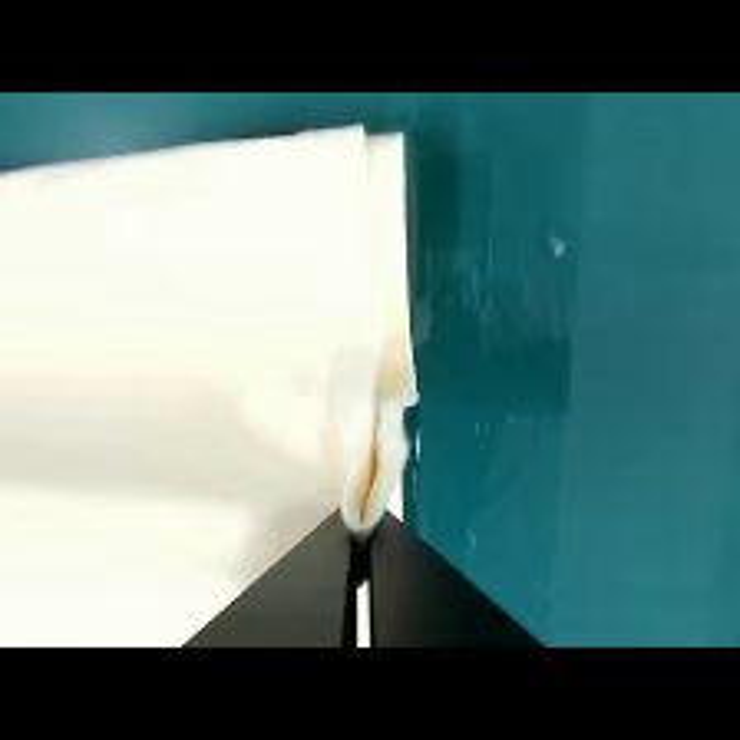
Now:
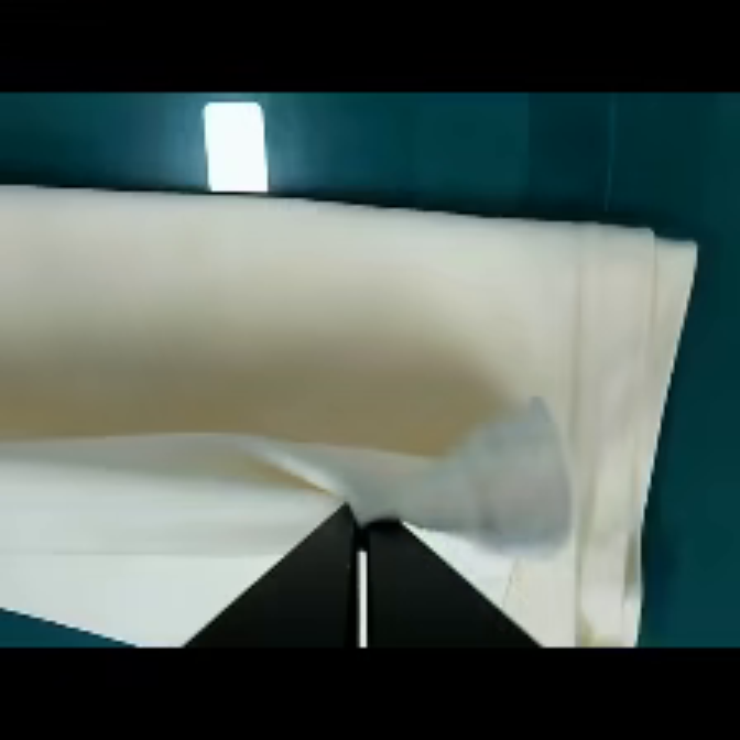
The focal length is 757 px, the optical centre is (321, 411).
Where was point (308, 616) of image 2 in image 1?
on the gripper
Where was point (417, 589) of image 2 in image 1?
on the gripper
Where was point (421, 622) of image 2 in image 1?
on the gripper
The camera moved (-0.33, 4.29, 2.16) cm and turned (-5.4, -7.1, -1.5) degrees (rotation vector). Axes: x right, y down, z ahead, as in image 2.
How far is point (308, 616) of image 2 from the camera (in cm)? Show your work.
Match in image 1: it moves with the camera, so can't triangulate
Estimated depth ≈ 11.2 cm
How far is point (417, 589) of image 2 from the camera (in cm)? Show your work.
Match in image 1: it moves with the camera, so can't triangulate
Estimated depth ≈ 12.3 cm
